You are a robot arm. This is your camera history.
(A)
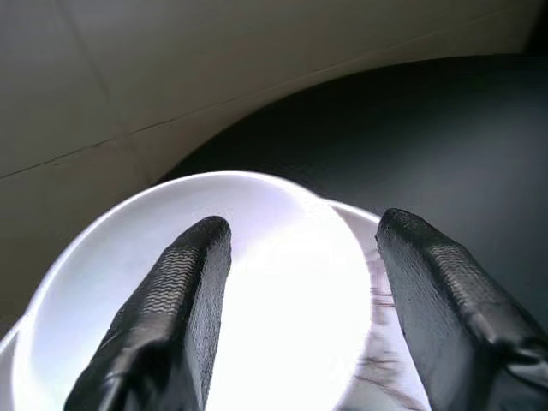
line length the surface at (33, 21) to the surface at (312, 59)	243 millimetres
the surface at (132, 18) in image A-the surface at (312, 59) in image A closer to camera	the surface at (132, 18) in image A
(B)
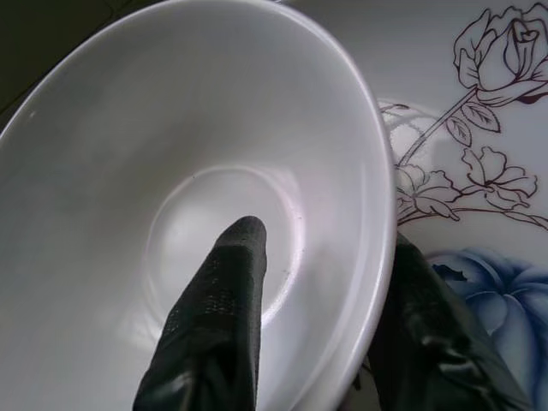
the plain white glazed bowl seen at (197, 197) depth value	149 millimetres
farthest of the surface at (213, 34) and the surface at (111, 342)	the surface at (111, 342)
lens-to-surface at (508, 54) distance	111 millimetres
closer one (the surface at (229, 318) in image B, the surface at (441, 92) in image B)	the surface at (229, 318) in image B
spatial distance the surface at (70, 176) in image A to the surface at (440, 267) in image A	351 millimetres
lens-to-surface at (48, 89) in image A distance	274 millimetres
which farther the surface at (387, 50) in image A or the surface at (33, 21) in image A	the surface at (387, 50) in image A
